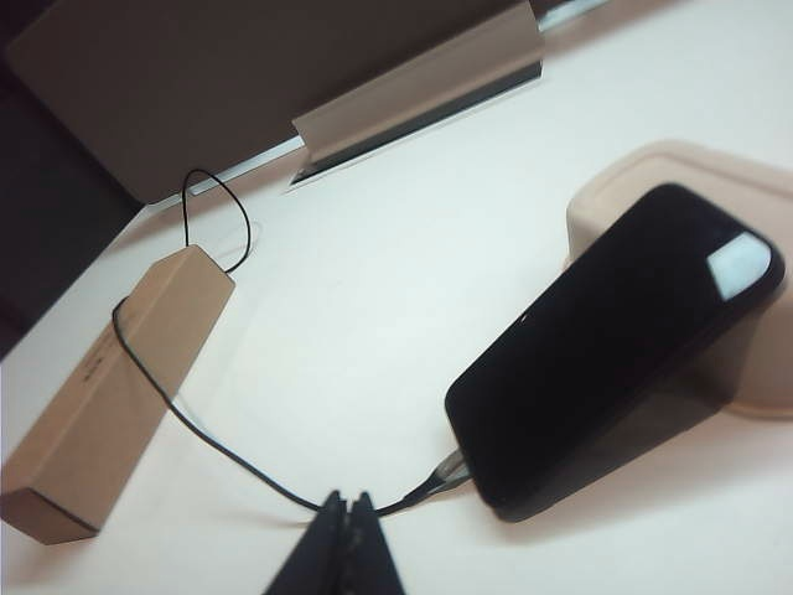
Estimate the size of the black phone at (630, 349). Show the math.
Physical size ≈ 16.3 cm
Edges: (481, 496), (753, 230)
Size in the image = √((753 - 481)² + (496 - 230)²) = 380 px
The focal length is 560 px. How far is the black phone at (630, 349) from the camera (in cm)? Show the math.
Distance = focal length × physical size / size in the image = 560 × 16.3 / 380 = 24.0 cm
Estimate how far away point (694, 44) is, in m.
0.503
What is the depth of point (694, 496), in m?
0.233
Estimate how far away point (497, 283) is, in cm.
40.1
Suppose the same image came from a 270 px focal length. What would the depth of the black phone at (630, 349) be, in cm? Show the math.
Distance = focal length × physical size / size in the image = 270 × 16.3 / 380 = 11.6 cm
